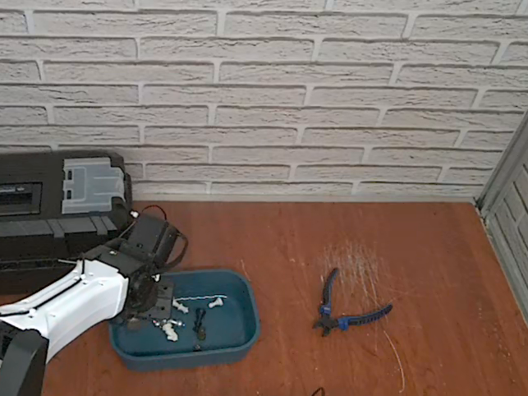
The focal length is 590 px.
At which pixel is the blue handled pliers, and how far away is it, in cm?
(326, 322), 103.2 cm
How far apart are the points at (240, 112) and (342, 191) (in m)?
0.309
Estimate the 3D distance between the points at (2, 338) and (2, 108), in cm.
67.5
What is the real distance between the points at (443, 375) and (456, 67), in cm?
53.1
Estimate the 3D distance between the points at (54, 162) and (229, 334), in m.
0.424
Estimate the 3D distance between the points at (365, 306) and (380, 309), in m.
0.027
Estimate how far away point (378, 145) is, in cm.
116.9
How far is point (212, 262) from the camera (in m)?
1.129
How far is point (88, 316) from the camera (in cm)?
64.0
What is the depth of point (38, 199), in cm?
98.0
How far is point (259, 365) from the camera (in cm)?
99.6
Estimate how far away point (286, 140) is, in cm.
116.4
